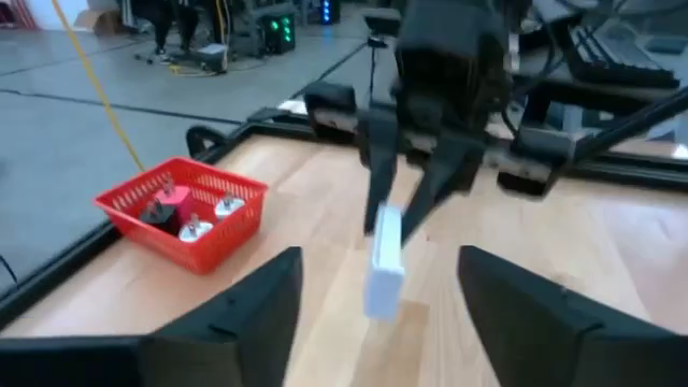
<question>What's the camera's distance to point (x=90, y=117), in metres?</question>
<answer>2.916</answer>
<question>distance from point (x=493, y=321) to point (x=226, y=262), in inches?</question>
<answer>13.0</answer>
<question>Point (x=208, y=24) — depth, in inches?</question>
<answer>167.7</answer>
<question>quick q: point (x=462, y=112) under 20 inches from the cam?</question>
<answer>Yes.</answer>
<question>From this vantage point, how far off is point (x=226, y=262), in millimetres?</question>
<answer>368</answer>
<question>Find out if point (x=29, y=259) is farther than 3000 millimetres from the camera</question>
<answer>No.</answer>
